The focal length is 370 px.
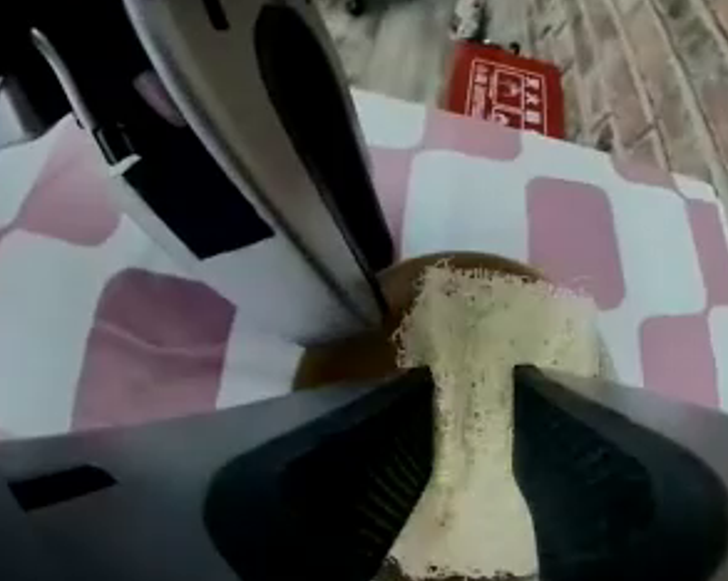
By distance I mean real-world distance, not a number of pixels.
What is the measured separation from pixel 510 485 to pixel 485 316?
5.5 centimetres

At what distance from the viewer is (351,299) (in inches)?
3.89

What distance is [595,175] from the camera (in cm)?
21.1

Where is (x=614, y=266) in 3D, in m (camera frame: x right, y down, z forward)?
(0.149, -0.007, 0.195)

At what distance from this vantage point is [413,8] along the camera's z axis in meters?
1.187

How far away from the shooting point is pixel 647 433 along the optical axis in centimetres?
6.1

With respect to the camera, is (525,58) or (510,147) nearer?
(510,147)

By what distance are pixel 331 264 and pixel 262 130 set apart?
3.4 centimetres

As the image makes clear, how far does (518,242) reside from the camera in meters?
0.195

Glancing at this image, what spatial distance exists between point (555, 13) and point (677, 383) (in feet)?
2.510

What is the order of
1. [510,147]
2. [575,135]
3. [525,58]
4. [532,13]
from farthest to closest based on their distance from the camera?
[532,13] > [525,58] > [575,135] > [510,147]

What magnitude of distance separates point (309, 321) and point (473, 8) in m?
1.506

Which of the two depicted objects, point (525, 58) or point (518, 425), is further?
point (525, 58)

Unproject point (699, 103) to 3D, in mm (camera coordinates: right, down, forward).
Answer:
(314, -163, 232)

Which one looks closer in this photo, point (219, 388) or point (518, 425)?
point (518, 425)

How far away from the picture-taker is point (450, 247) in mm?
191

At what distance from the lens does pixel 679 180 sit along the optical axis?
0.217 meters

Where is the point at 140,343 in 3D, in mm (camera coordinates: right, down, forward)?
(-102, 28, 174)

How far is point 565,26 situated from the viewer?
51.4 centimetres

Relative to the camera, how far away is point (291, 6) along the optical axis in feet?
0.308

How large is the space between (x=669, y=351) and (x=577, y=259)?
0.274ft

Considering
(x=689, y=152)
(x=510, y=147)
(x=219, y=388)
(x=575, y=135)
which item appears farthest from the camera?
(x=575, y=135)

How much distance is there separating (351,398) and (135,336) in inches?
5.00
